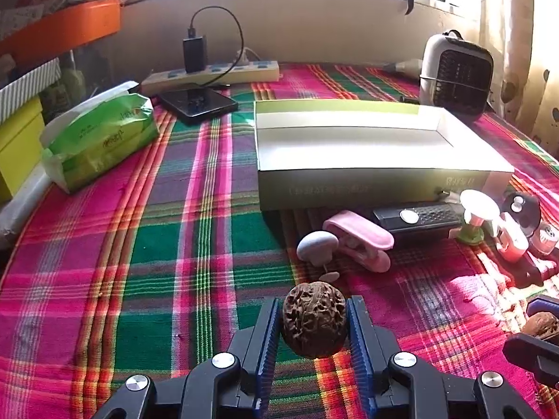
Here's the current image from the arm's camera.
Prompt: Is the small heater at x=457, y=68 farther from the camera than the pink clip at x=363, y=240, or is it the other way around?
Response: the small heater

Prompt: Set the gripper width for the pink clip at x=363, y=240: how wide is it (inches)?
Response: about 1.0 inches

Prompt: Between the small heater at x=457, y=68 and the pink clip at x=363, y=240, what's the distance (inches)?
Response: about 13.8 inches

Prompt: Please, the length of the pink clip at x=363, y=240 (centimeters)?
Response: about 4.6 centimeters

